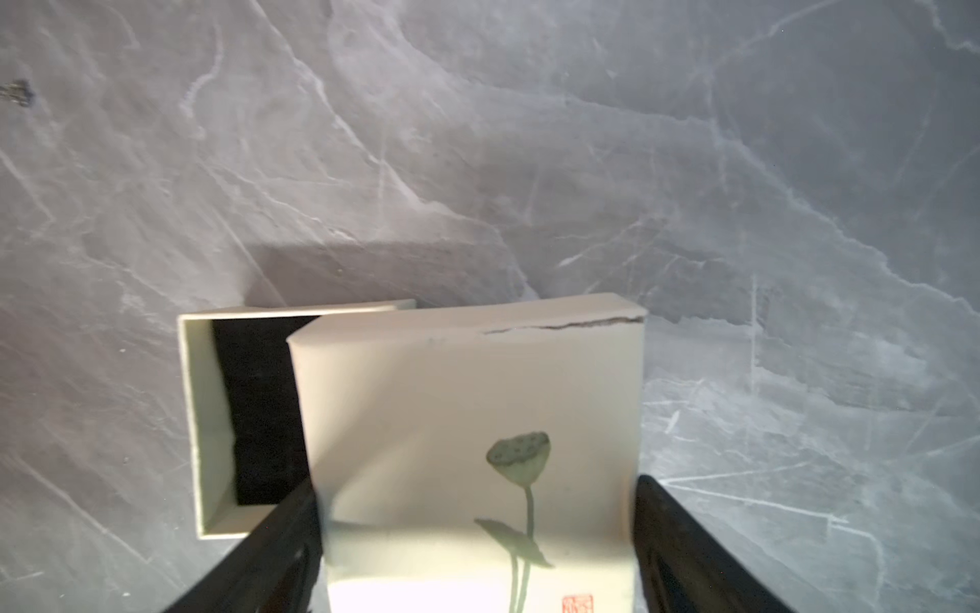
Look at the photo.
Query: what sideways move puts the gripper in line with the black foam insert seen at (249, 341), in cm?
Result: left: 10 centimetres
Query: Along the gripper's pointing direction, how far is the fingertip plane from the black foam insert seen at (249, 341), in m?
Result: roughly 0.06 metres
